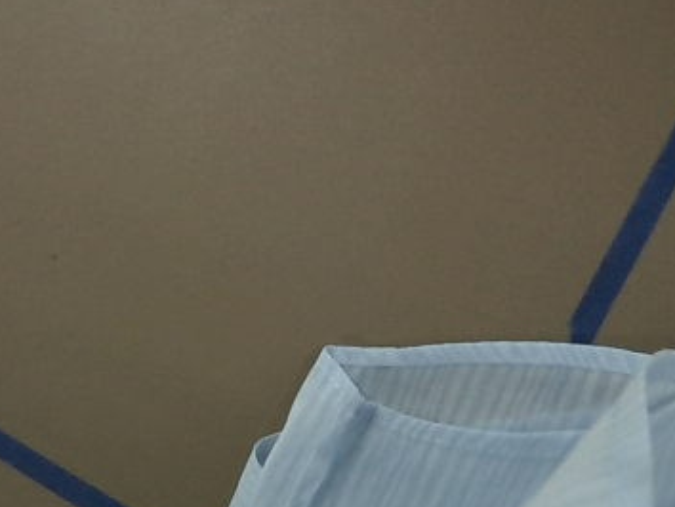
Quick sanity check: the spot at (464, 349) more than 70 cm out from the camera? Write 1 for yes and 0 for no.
0
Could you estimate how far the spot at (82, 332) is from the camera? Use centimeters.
33.1 cm
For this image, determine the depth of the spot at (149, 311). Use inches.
12.9 in
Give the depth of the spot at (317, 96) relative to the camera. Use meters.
0.327 m
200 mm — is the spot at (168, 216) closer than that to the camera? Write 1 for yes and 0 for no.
0
